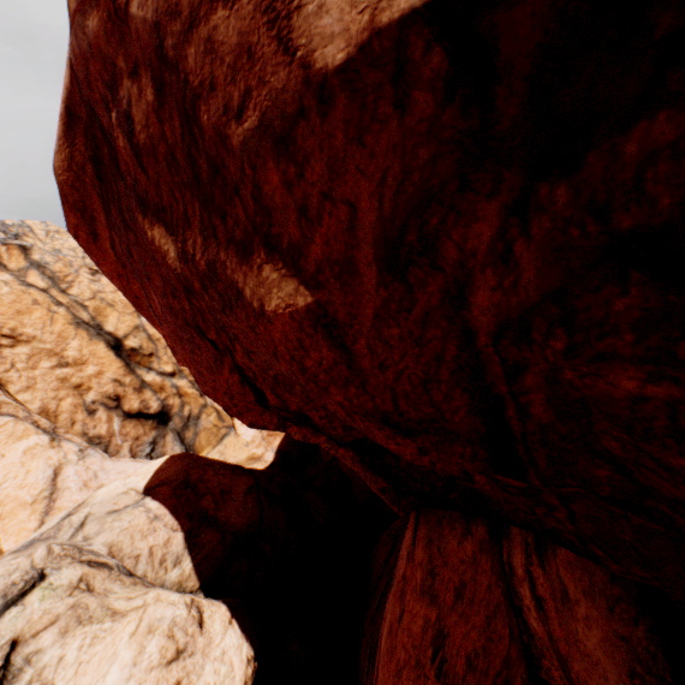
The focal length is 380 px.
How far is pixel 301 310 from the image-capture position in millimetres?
3446

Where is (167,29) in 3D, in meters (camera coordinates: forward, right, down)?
(3.55, -1.63, -2.93)

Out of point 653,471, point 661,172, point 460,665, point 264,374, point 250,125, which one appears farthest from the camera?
point 460,665

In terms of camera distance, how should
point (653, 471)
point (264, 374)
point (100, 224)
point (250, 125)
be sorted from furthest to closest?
point (100, 224) > point (264, 374) > point (250, 125) > point (653, 471)

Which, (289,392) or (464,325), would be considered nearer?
(464,325)

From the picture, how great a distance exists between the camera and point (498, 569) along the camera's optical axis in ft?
20.7

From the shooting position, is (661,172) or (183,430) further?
(183,430)

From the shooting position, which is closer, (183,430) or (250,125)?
(250,125)

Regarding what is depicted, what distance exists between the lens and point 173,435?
25279 mm

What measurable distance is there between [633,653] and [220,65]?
7255 mm

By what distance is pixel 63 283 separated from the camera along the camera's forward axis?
23721 millimetres

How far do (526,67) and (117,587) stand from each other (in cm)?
1098

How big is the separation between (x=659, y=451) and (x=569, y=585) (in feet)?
13.2

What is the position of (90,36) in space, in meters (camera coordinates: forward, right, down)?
(4.43, -2.90, -3.54)

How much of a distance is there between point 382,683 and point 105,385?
843 inches

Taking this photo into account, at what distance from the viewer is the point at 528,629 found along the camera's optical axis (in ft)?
17.9

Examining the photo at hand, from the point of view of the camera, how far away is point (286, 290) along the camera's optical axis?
3.46 meters

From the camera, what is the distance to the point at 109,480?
15988mm

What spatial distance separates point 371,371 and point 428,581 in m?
5.75

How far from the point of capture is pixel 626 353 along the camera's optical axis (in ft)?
6.71

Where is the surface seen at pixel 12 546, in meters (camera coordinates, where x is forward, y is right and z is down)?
(13.13, -10.56, 6.50)

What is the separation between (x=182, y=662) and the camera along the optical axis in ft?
24.9

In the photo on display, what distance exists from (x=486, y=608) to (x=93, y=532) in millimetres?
8902
